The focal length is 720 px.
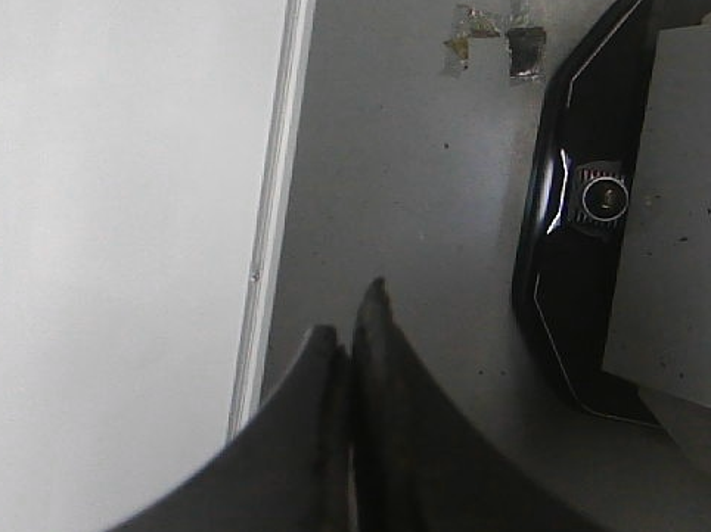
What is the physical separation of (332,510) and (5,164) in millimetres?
287

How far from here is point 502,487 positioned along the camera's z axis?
75mm

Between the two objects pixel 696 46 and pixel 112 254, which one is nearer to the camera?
pixel 112 254

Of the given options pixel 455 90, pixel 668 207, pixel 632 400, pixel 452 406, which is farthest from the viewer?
pixel 455 90

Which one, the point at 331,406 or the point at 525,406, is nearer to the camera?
the point at 331,406

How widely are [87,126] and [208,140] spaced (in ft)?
0.167

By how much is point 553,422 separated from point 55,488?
0.795 meters

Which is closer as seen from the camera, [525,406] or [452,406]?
[452,406]

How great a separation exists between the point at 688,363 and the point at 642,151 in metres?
0.253

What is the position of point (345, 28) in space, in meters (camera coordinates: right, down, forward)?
(-0.013, -0.325, 0.971)

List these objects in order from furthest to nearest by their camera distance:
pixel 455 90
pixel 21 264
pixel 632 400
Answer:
pixel 455 90
pixel 632 400
pixel 21 264

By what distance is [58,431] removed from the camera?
34.7 centimetres

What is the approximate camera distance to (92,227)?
32.2 centimetres

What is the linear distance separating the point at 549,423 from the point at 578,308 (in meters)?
0.215

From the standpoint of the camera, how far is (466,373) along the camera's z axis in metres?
1.032

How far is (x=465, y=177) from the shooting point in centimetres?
99.4

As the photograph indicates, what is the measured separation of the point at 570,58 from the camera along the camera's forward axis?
3.099ft

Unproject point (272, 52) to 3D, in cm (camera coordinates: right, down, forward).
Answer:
(-3.9, -10.0, 33.2)

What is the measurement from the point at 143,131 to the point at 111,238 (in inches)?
1.98

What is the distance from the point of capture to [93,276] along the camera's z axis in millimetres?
328

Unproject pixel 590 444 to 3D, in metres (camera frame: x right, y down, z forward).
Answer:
(0.324, 0.244, 1.021)

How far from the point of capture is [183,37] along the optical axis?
0.301m

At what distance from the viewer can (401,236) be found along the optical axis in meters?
1.010
